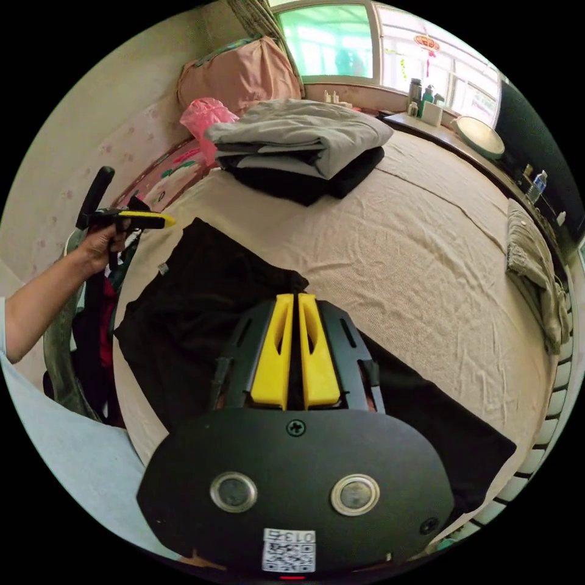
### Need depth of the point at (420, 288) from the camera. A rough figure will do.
20 centimetres or so.

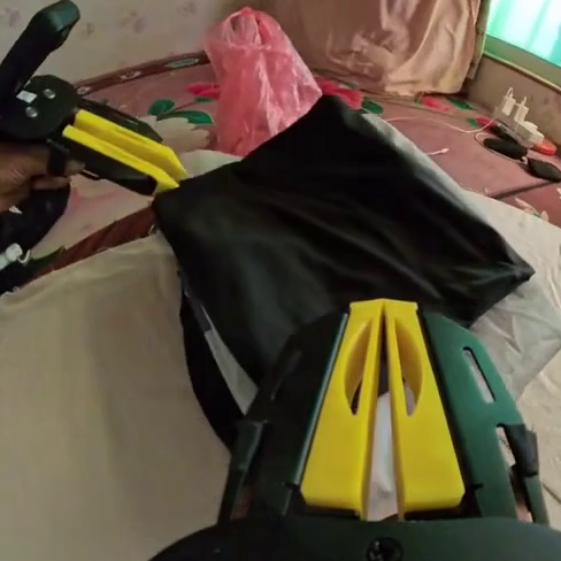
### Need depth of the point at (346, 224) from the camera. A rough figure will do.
26 centimetres or so.

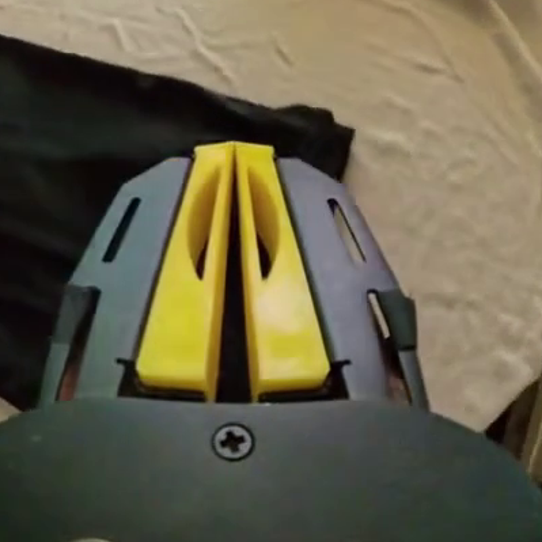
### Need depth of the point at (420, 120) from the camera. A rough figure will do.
29 centimetres or so.

